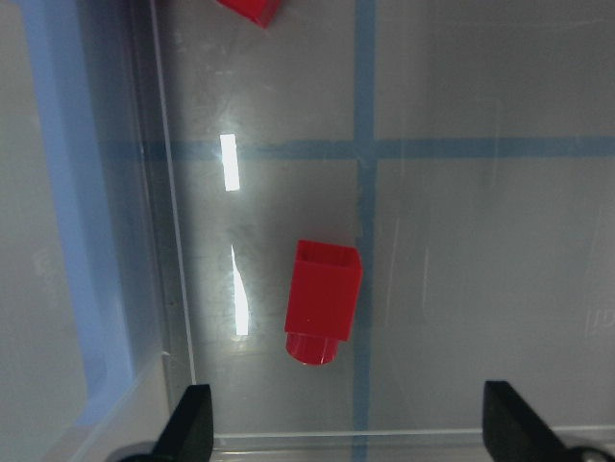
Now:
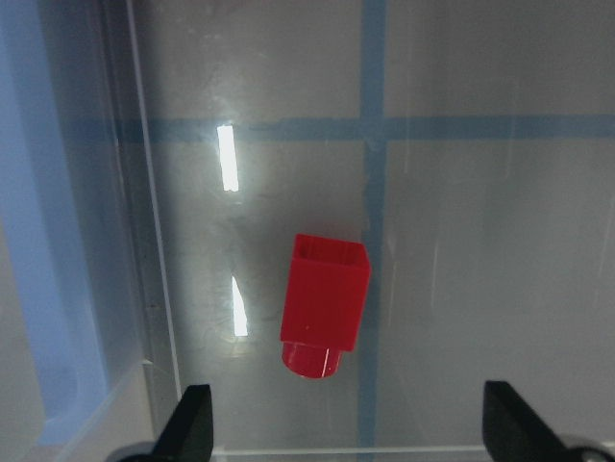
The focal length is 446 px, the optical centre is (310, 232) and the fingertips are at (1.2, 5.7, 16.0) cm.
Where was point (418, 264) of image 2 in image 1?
[407, 267]
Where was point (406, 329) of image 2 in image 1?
[397, 325]
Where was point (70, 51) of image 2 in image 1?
[108, 88]
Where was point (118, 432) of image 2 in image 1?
[140, 416]
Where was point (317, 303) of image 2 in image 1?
[317, 299]
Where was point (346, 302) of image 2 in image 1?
[341, 298]
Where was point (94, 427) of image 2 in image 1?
[122, 409]
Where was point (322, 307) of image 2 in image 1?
[321, 303]
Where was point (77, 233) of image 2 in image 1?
[111, 239]
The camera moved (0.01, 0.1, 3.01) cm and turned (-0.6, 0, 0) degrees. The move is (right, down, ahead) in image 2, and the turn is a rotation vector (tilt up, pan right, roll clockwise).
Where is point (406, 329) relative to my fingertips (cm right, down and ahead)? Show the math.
In image 1: (397, 325)
Lens distortion: small
Without the rotation = (397, 325) rotated by (0.6, 0, 0) degrees = (397, 320)
Disparity in x = 397 − 406 = -9 px, too small to triangulate
Depth by eye ≈ 22.0 cm
Right of the camera = (x − centre x) × depth ÷ focal length = (406 − 310) × 22.0 ÷ 446 = 4.7 cm
Down from the camera = (y − centre y) × depth ÷ focal length = (329 − 232) × 22.0 ÷ 446 = 4.8 cm
From the fingertips = (right, down, depth) − fingertips = (4.7, 4.8, 22.0) − (1.2, 5.7, 16.0) = (3.5, -0.9, 6.0) cm
Would the fingertips close on that exact spot? no
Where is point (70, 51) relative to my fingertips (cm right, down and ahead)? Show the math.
In image 1: (108, 88)
Lens distortion: small
Without the rotation = (108, 88) rotated by (0.6, 0, 0) degrees = (107, 83)
Disparity in x = 107 − 70 = 37 px
Pixels from centre = 107 − 310 = -203 px
Depth = (focal length × move right − pixels from centre × move ahead) ÷ disparity = (446 × 0.01 − (-203) × 3.01) ÷ 37 = (4.46 − (-611.03)) ÷ 37 = 615.49 ÷ 37 = 16.6 cm
Right of the camera = (x − centre x) × depth ÷ focal length = (70 − 310) × 16.6 ÷ 446 = -8.9 cm
Down from the camera = (y − centre y) × depth ÷ focal length = (51 − 232) × 16.6 ÷ 446 = -6.7 cm
From the fingertips = (right, down, depth) − fingertips = (-8.9, -6.7, 16.6) − (1.2, 5.7, 16.0) = (-10.1, -12.4, 0.6) cm
Would the fingertips close on that exact spot? no
